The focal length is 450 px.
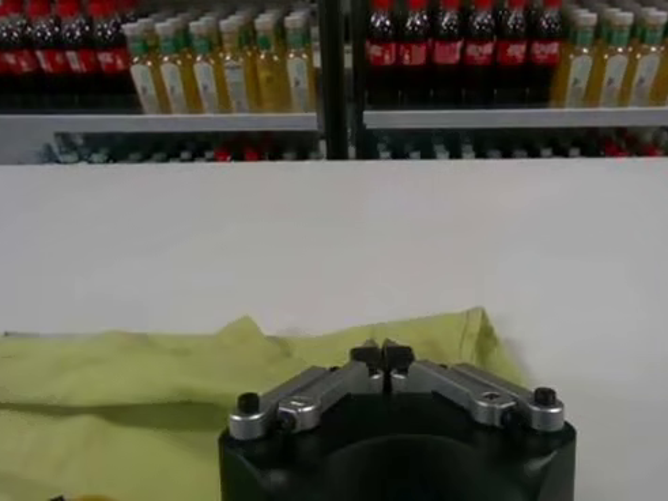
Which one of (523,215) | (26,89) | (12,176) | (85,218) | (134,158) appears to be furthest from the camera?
(134,158)

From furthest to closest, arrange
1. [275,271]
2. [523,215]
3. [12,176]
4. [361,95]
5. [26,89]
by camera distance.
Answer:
[26,89], [361,95], [12,176], [523,215], [275,271]

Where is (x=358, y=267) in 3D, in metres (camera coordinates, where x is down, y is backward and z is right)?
(0.015, -0.385, 0.022)

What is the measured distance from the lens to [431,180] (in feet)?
1.727

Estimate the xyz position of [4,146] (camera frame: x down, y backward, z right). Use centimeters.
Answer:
(-29.1, -133.9, -91.8)

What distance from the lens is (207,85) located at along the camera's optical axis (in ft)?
3.523

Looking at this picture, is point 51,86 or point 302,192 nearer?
point 302,192

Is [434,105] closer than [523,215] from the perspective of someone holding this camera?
No

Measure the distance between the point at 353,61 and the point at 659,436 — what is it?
953mm

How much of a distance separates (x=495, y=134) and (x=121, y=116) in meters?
0.967

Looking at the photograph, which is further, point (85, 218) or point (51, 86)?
point (51, 86)

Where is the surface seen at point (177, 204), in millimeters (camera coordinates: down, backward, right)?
(-50, -509, -169)

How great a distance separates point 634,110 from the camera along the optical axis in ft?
3.118

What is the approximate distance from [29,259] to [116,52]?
0.815 metres

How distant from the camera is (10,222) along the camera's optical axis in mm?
496

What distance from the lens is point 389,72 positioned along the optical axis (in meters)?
1.017

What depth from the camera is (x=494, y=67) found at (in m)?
0.982

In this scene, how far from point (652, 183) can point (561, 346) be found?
0.327 m

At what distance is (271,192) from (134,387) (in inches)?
11.27

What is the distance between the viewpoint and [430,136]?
1.251 meters

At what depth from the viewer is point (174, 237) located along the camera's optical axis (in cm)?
44.8

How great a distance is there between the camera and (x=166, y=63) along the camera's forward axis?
1.063 m

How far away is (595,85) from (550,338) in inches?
35.83
